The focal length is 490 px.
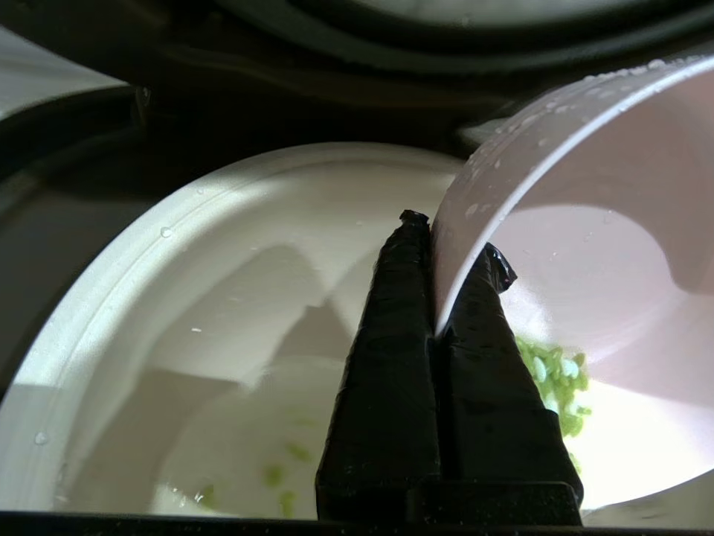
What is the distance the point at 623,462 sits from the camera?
0.146 meters

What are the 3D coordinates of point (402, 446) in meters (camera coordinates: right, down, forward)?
(0.007, 0.026, 0.070)

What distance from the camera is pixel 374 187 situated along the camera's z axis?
192mm

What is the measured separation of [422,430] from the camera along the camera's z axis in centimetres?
7.2

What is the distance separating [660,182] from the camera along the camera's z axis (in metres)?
0.141

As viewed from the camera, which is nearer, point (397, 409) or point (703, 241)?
point (397, 409)

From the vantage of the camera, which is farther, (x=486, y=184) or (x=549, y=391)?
(x=549, y=391)

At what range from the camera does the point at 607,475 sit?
145 millimetres

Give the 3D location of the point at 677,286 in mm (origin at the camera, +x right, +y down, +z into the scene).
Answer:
(105, 6, 153)

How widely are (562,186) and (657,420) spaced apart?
0.082 meters

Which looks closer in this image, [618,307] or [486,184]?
[486,184]

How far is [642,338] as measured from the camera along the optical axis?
15.9 cm

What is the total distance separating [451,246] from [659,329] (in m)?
0.098

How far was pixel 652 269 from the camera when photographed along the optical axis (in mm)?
153

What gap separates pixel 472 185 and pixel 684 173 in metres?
0.075

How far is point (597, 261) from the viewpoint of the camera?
153 millimetres

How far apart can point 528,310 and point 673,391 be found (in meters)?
0.052

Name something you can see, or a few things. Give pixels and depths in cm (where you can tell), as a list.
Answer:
- white pot (149,298)
- pale pink bowl (648,261): 15.2 cm
